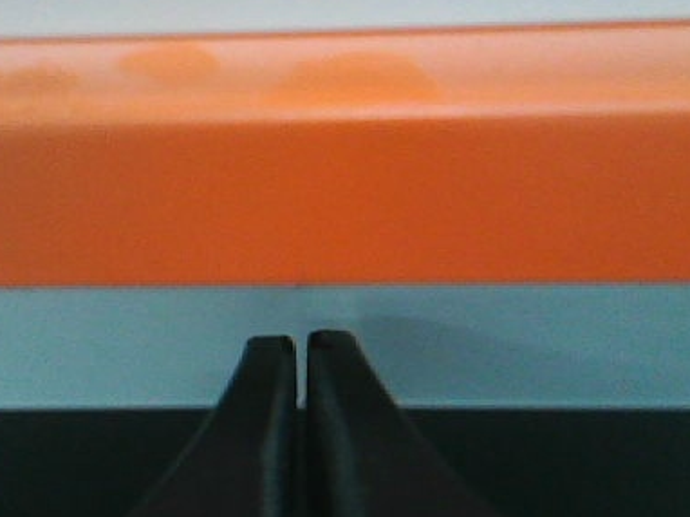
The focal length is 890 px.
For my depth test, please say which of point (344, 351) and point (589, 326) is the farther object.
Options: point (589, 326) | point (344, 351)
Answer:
point (589, 326)
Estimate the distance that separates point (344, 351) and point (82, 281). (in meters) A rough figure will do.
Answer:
0.03 m.
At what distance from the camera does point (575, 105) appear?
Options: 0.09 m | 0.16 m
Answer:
0.09 m
